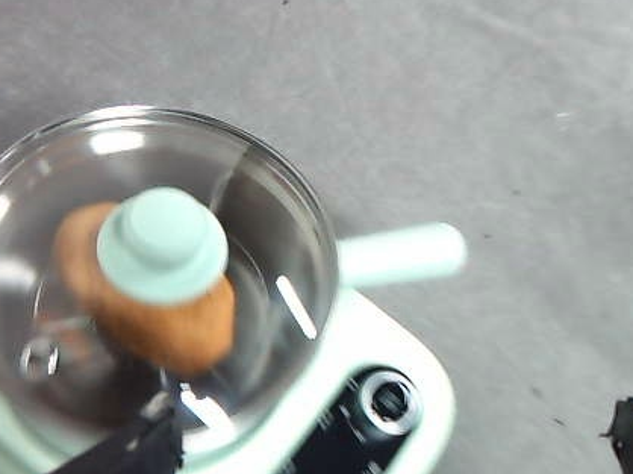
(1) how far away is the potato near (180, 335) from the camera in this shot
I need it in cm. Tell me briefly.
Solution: Estimated at 28.2 cm.
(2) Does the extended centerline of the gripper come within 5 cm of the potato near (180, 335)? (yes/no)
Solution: no
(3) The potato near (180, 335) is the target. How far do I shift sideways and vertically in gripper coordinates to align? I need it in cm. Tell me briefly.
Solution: Go 9.0 cm to the left and 5.8 cm down.
